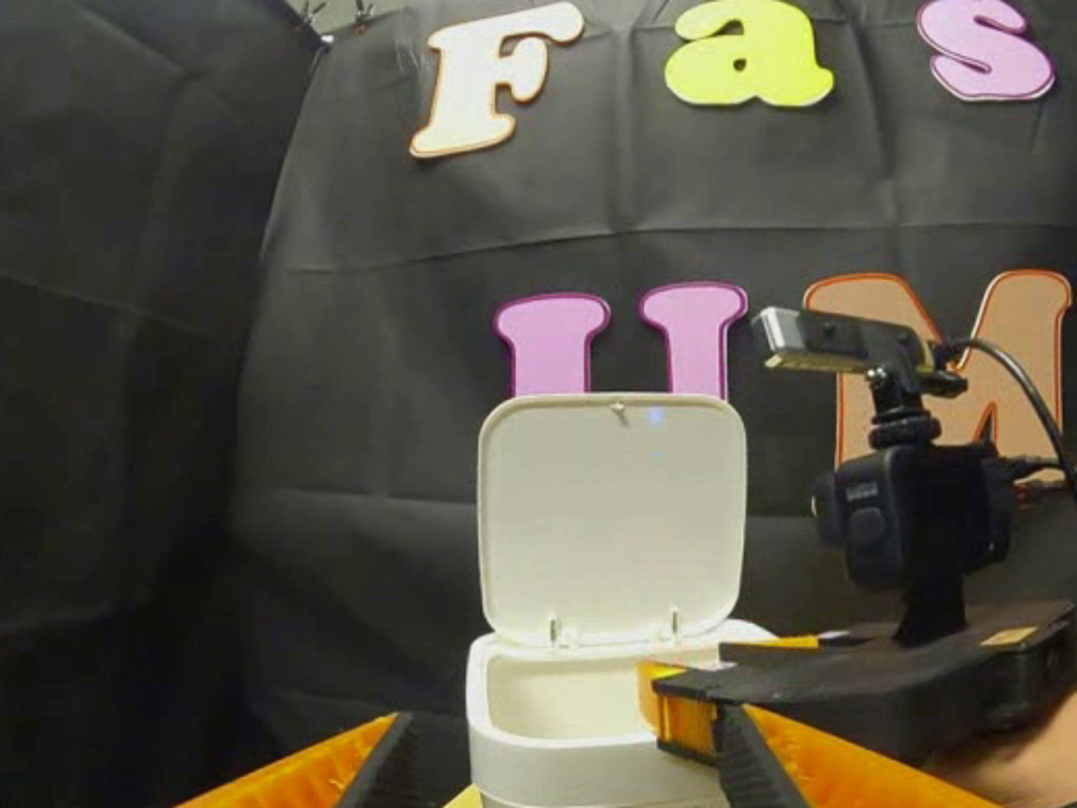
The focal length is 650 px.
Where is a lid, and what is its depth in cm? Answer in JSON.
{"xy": [609, 467], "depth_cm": 43.5}
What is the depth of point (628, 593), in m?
0.447
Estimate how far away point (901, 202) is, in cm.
66.7
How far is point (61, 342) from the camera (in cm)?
53.3
